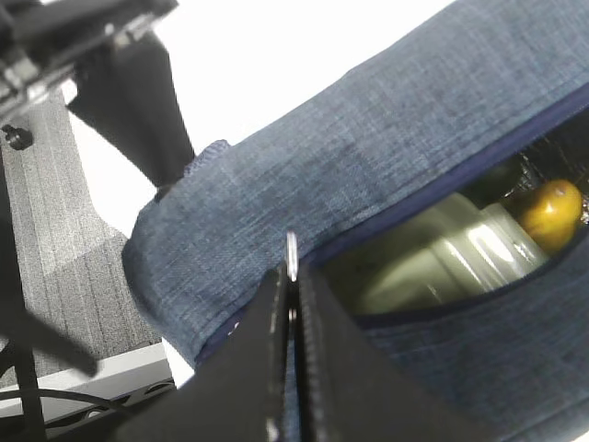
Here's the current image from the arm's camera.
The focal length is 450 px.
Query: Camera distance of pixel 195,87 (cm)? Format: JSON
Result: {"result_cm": 43.0}
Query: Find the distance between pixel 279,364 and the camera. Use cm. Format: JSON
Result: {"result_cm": 7.7}
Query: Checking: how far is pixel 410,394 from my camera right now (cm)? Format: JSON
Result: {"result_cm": 6.6}
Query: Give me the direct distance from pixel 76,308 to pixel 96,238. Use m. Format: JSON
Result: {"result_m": 0.226}
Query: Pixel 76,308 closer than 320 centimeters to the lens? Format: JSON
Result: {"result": true}
